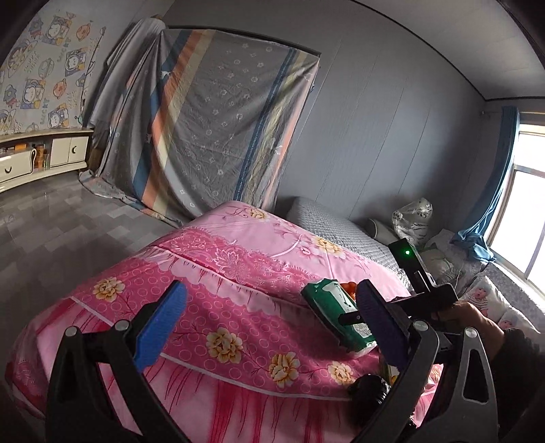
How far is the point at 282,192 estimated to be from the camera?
2031 millimetres

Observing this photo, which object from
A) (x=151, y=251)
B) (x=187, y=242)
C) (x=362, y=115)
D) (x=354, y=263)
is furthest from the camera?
(x=362, y=115)

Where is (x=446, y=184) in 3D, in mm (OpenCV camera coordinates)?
(2046, -440, 1803)

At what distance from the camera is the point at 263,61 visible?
1.202 m

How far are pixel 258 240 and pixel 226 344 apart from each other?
324 mm

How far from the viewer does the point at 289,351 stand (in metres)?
0.245

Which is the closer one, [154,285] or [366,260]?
[154,285]

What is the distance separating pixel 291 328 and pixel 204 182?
139.9 cm

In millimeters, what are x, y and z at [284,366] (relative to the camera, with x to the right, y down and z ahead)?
(15, 183, 219)

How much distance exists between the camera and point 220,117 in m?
1.355

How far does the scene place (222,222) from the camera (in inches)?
21.11

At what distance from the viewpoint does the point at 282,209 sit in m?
2.040

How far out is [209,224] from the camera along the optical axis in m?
0.494

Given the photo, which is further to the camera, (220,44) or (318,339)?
(220,44)

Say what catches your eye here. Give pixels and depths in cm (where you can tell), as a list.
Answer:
- striped sheet [211, 119]: 136.4 cm
- grey quilted mattress [341, 232]
- plastic bag [412, 218]: 171.5 cm
- low white cabinet [41, 157]

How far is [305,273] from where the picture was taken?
18.28 inches

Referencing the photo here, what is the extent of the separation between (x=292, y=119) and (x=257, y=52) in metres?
0.614

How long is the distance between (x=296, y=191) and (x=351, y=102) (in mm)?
1065
